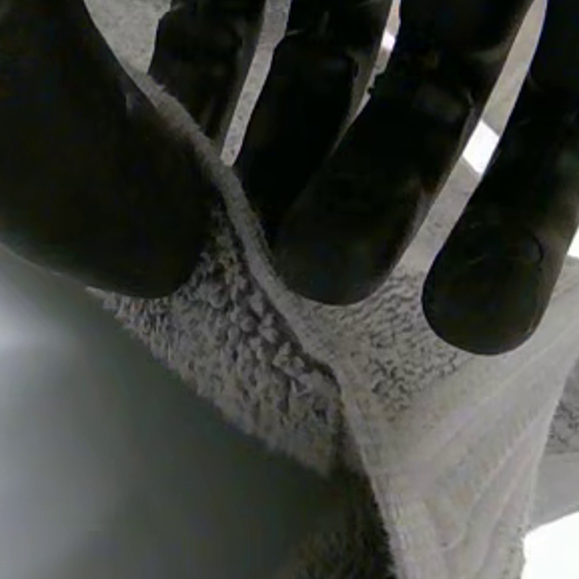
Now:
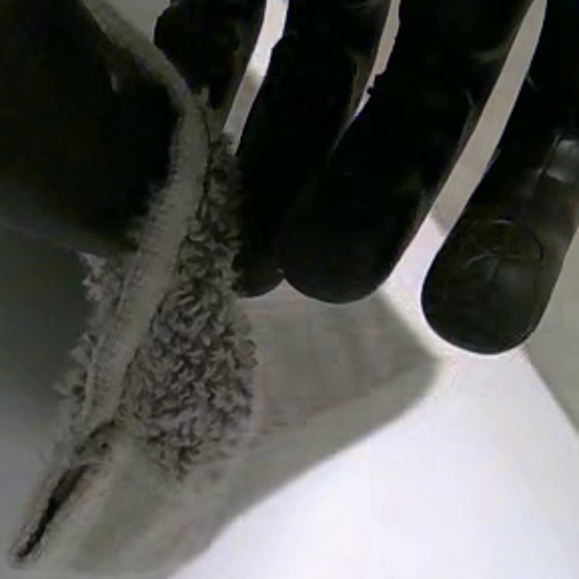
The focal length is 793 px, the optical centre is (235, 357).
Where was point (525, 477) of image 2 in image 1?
out of view
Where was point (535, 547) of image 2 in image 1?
out of view
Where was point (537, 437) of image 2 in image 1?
out of view
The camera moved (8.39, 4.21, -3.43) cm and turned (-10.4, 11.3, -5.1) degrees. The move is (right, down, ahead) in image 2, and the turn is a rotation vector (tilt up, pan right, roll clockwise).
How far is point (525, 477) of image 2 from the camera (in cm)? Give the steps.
Match in image 1: out of view, so can't triangulate
Depth by eye ≈ 51.2 cm
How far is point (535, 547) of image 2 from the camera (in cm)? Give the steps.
Match in image 1: out of view, so can't triangulate
Depth by eye ≈ 47.6 cm
